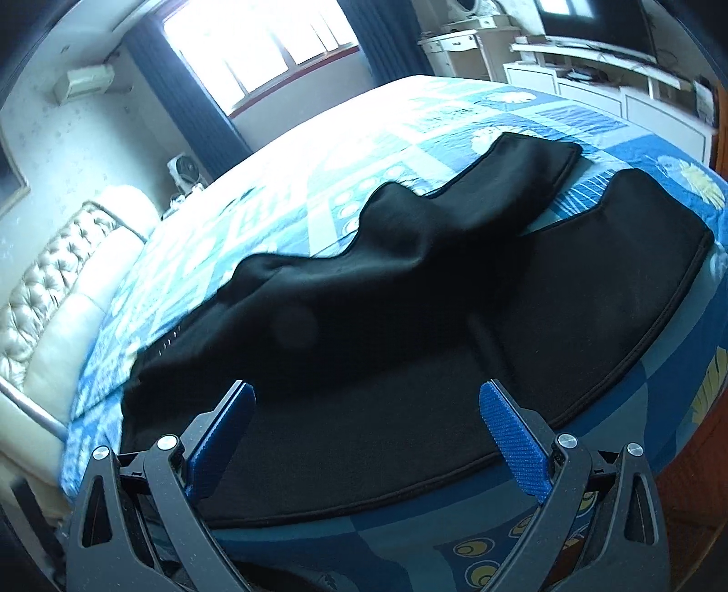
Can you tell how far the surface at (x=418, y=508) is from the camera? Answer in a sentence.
The depth is 12.8 centimetres.
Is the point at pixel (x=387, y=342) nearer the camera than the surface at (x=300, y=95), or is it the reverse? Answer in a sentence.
The point at pixel (x=387, y=342) sits closer.
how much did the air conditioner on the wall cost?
i can't tell its price from a photo.
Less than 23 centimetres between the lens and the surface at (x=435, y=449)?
yes
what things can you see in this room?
bed, black cloth item, curtains, window, air conditioner, tv, white furniture, gripper fingers
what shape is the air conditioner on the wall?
it's a long, boxy rectangle.
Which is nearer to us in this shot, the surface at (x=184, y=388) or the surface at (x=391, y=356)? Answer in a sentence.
The nearer one is the surface at (x=391, y=356).
